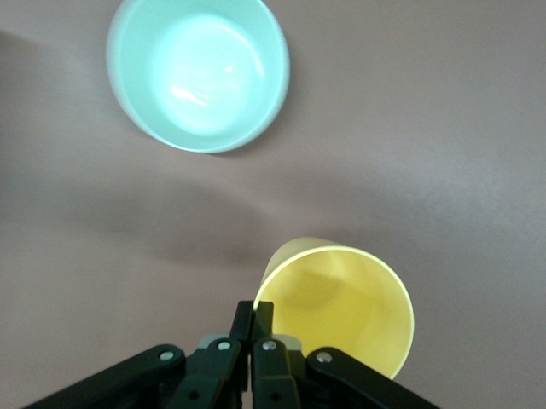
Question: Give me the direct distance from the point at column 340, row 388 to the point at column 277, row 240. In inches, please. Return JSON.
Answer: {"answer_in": 8.2}

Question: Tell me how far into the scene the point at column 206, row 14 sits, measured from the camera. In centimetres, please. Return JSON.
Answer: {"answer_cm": 25.9}

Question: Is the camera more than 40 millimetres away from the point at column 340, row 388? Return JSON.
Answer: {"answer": true}

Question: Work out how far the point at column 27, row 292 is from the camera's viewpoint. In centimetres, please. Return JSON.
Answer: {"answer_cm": 29.5}

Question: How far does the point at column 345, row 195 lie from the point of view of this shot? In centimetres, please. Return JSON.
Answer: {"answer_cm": 30.0}

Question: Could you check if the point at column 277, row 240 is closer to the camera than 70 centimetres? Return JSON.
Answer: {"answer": true}

